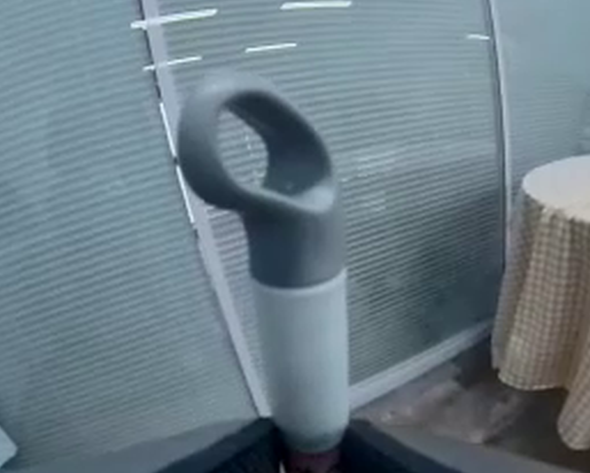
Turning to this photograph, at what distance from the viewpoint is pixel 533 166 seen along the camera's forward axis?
3.993ft

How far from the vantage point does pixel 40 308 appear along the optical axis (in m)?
0.75

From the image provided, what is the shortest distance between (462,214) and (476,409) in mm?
677

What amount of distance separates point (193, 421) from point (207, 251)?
545 millimetres

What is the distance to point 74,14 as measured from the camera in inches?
25.52

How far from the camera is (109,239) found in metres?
0.79

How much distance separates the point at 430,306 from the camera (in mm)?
1180

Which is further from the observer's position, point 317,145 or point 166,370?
point 166,370

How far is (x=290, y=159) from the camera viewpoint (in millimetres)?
82

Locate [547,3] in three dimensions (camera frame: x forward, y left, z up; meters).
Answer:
(1.073, -1.023, 0.980)

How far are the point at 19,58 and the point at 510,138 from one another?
1.51 meters

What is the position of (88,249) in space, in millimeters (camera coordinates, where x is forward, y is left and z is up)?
(773, 497, -28)

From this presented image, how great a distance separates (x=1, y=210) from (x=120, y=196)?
290mm

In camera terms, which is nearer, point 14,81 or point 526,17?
point 14,81

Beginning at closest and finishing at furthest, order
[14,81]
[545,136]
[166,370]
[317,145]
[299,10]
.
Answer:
[317,145] < [14,81] < [299,10] < [166,370] < [545,136]

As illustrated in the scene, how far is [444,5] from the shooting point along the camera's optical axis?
36.61 inches

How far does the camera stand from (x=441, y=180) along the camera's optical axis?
3.515 ft

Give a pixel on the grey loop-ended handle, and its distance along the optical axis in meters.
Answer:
(276, 228), 0.079 meters
